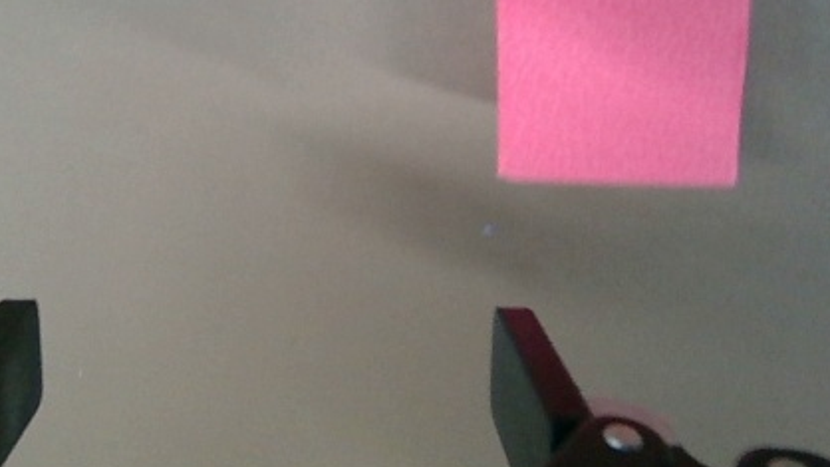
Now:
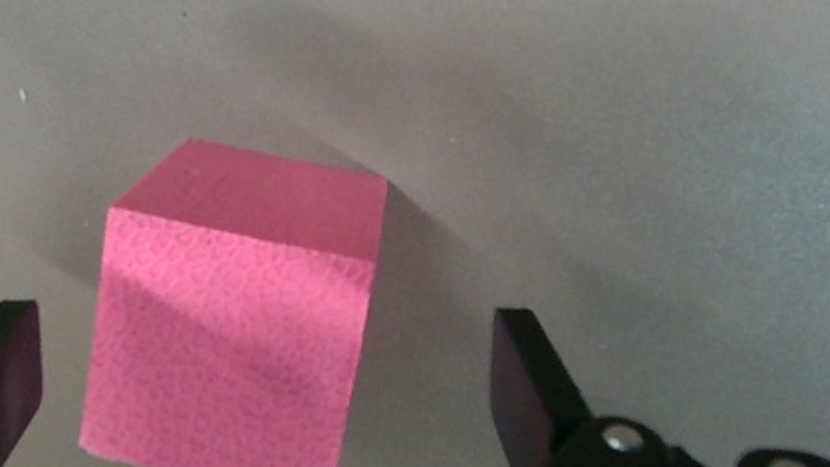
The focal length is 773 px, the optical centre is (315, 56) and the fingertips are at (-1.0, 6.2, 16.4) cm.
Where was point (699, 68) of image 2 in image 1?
out of view
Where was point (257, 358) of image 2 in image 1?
[650, 64]
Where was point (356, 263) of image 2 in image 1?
out of view
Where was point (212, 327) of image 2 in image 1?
[605, 46]
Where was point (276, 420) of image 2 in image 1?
[675, 114]
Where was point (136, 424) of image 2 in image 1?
[547, 145]
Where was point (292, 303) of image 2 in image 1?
[679, 5]
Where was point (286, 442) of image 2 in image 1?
[688, 131]
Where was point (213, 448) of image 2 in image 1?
[620, 151]
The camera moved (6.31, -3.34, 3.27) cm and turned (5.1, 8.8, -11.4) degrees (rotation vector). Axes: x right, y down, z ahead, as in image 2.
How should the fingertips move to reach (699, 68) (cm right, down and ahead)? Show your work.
Same point in image 1: out of view, so can't triangulate
Depth by eye ≈ 20.2 cm
Right of the camera = (x - centre x) · depth / focal length = (699 - 315) · 20.2 / 773 = 10.0 cm
Down from the camera = (y - centre y) · depth / focal length = (68 - 56) · 20.2 / 773 = 0.3 cm
Offset = (right, down, depth) - fingertips = (10.0, 0.3, 20.2) - (-1.0, 6.2, 16.4) = (11.0, -5.9, 3.8) cm
Between the fingers? no
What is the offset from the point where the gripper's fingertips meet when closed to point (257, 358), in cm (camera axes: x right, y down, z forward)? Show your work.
Same point in image 1: (650, 64)
Lens distortion: small
Corrected for the turn = (650, 64) rotated by (-5.1, -8.8, 11.4) degrees = (505, 182)
Shift in x = 505 - 257 = 248 px
Pixels from centre = 505 - 315 = 190 px
Depth = (focal length · move right - pixels from centre · move ahead) / shift = (773 · 6.31 - 190 · 3.27) / 248 = (4877.63 - 621.3) / 248 = 4256.33 / 248 = 17.2 cm
Right of the camera = (x - centre x) · depth / focal length = (257 - 315) · 17.2 / 773 = -1.3 cm
Down from the camera = (y - centre y) · depth / focal length = (358 - 56) · 17.2 / 773 = 6.7 cm
Offset = (right, down, depth) - fingertips = (-1.3, 6.7, 17.2) - (-1.0, 6.2, 16.4) = (-0.3, 0.5, 0.8) cm
Between the fingers? maybe
